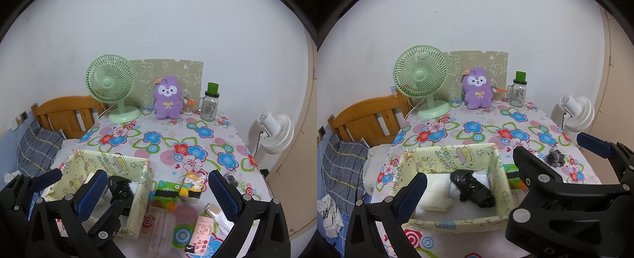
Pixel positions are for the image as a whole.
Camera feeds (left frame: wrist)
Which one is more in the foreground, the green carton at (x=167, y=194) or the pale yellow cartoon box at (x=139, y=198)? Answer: pale yellow cartoon box
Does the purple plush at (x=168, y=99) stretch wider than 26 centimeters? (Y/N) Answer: N.
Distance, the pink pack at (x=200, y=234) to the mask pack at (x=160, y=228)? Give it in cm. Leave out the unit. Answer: 8.7
